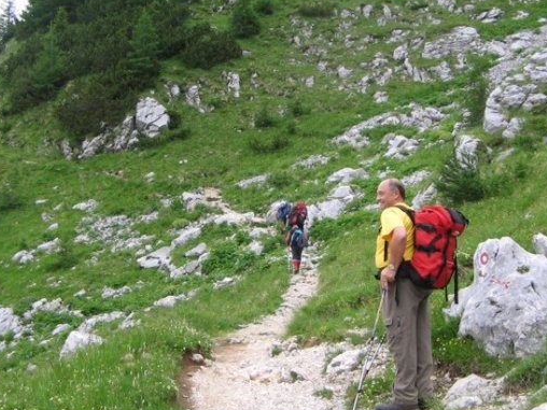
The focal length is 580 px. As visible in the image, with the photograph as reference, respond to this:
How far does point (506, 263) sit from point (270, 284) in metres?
9.60

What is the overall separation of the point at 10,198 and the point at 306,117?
16.4 metres

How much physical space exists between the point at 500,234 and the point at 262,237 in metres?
10.4

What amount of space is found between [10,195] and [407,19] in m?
27.9

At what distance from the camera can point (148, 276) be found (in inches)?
796

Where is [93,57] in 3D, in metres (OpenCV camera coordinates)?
(-12.25, -10.01, 39.86)

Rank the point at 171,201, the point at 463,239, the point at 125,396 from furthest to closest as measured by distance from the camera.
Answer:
the point at 171,201, the point at 463,239, the point at 125,396

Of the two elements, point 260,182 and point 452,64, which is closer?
point 260,182

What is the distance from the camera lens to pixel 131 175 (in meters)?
30.6

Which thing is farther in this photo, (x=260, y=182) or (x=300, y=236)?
(x=260, y=182)

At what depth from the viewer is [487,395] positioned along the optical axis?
6.09 m

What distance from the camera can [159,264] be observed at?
20.9 m

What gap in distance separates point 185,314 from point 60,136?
85.7ft

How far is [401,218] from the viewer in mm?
6487

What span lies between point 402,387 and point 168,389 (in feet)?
10.4

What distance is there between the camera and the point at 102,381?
7744mm

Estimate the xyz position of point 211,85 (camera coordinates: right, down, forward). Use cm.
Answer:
(-389, -751, 3672)

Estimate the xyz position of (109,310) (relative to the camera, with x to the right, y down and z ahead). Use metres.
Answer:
(-5.01, 3.22, 17.70)

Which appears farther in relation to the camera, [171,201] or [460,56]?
[460,56]

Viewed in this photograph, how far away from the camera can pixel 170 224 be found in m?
24.3

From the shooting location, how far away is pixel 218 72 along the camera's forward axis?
37681mm

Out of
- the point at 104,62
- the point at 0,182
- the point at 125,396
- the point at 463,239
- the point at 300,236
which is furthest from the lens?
the point at 104,62

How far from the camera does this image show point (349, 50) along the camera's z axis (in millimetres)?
38798
